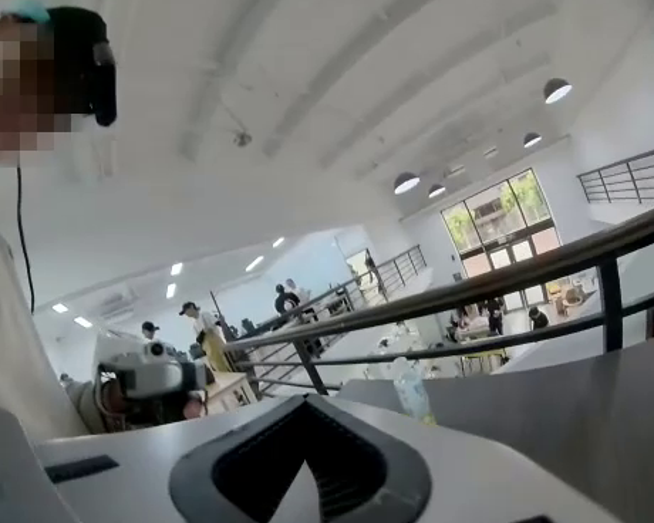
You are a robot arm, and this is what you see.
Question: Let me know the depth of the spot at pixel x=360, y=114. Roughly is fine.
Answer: 325cm

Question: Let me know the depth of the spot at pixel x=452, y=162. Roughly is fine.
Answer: 488cm

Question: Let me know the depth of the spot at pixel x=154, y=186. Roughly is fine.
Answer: 216cm

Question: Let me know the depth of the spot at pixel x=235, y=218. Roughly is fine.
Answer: 287cm

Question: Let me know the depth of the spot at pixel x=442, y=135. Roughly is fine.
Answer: 416cm

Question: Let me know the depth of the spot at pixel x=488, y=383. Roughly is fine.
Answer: 47cm

